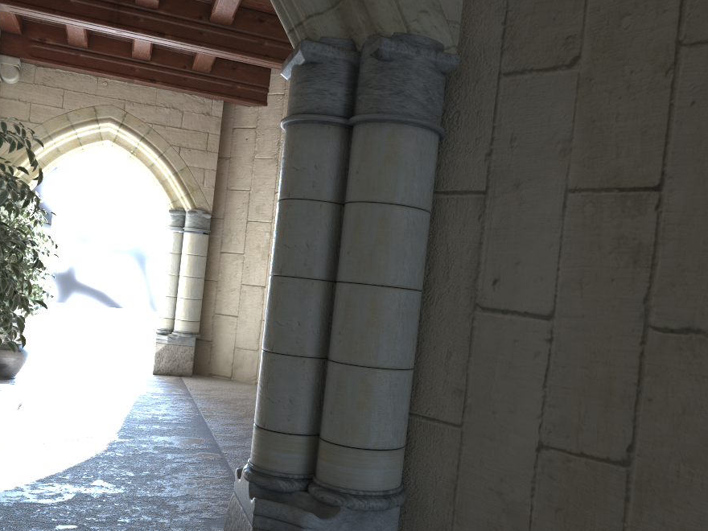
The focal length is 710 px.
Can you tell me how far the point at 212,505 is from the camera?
3.20 meters

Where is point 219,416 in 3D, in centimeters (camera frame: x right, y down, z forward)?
(-104, 116, 543)

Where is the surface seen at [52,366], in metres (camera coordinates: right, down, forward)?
(-3.05, 1.02, 7.21)

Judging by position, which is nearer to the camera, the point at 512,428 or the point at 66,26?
the point at 512,428

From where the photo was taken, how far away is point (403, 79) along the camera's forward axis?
2032 mm

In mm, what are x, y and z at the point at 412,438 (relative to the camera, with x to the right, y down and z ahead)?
(179, 528, 2150)

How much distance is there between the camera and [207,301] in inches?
308

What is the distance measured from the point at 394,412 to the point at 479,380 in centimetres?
26

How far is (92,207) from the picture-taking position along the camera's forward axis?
29.6ft

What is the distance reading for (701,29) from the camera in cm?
171

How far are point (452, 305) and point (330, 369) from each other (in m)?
0.41

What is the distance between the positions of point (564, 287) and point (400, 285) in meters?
0.45

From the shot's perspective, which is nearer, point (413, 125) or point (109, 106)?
point (413, 125)

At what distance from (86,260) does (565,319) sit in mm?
8138

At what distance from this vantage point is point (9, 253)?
10.9 ft

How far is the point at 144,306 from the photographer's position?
9200mm

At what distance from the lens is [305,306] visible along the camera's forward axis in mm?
2107

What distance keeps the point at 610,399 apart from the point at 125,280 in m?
8.19

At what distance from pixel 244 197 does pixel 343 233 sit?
5771mm

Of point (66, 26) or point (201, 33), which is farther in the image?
point (66, 26)

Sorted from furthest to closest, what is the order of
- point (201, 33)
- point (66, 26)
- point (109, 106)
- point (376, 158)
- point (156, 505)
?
point (109, 106) > point (66, 26) > point (201, 33) > point (156, 505) > point (376, 158)

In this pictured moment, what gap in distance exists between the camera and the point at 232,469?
3883 millimetres

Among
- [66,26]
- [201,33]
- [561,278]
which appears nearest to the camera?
[561,278]
